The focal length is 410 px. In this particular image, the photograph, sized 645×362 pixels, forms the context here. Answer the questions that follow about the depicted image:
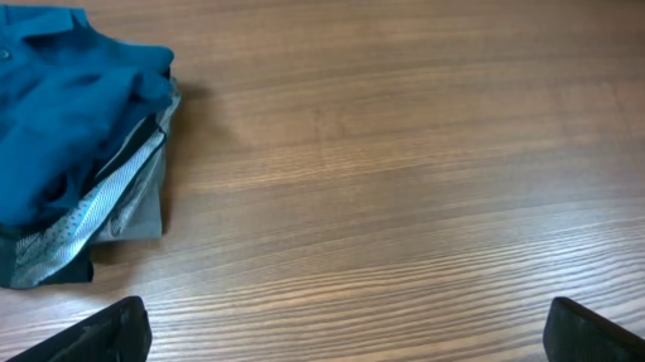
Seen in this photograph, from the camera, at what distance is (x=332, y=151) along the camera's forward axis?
1.772 feet

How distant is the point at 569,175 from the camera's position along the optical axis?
0.553m

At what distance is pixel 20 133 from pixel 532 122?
1.984 feet

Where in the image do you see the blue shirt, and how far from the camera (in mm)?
(39, 95), 388 mm

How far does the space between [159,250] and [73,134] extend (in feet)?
0.549

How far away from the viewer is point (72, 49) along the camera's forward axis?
420mm

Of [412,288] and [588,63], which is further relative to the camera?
[588,63]

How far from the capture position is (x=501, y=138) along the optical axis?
1.852 ft

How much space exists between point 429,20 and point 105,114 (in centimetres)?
47.9

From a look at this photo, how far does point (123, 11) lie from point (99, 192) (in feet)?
1.032

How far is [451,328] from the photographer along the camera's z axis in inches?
18.68

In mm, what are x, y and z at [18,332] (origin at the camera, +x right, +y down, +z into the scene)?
(-315, 157, 447)

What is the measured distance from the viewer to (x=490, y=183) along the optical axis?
540 millimetres

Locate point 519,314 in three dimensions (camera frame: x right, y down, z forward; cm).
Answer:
(24.0, 16.3, 48.4)

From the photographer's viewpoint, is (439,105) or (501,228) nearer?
(501,228)

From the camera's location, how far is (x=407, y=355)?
461 mm

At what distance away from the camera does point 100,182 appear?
1.378 ft

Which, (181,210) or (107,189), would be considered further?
(181,210)
